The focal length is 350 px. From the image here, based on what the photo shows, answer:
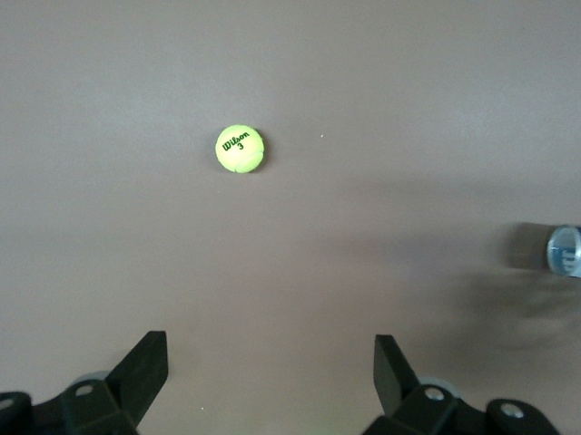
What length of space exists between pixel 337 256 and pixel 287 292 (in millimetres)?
103

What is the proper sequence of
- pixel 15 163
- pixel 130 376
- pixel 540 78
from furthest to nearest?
pixel 15 163 → pixel 540 78 → pixel 130 376

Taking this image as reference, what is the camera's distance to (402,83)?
1.703 feet

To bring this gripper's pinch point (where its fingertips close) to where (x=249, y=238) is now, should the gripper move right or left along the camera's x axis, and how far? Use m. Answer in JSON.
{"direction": "left", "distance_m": 0.061}

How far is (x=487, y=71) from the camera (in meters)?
0.51

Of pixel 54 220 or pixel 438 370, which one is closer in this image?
pixel 54 220

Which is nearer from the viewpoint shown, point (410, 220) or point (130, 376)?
point (130, 376)

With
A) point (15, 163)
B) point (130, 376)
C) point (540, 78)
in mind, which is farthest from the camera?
point (15, 163)

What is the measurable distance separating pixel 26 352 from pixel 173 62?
22.51 inches

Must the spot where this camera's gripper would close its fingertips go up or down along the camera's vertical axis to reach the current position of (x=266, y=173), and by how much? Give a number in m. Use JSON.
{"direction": "up", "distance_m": 0.137}

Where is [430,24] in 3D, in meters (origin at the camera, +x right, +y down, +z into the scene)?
(0.198, -0.284, 0.502)

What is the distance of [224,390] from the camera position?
0.63 metres

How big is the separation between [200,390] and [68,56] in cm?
59.1

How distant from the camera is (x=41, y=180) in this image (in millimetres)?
563

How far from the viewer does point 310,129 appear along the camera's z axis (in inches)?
21.10

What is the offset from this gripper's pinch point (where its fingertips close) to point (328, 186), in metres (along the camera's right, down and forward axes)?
(0.065, -0.117, 0.389)

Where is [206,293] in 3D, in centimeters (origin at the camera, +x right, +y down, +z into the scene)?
(-14.7, 12.2, 59.6)

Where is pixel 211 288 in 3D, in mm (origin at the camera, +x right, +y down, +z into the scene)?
(-137, 114, 593)

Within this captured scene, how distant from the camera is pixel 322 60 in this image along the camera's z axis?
20.29 inches

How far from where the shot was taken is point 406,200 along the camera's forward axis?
0.55 meters

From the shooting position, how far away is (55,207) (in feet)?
1.88

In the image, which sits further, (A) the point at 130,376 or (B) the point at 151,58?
(B) the point at 151,58

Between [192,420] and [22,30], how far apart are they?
0.70 meters

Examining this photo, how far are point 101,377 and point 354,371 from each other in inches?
22.23

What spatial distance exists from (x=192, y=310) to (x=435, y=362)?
1.418 feet

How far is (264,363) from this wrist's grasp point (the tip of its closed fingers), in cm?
49.6

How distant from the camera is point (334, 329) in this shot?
603 mm
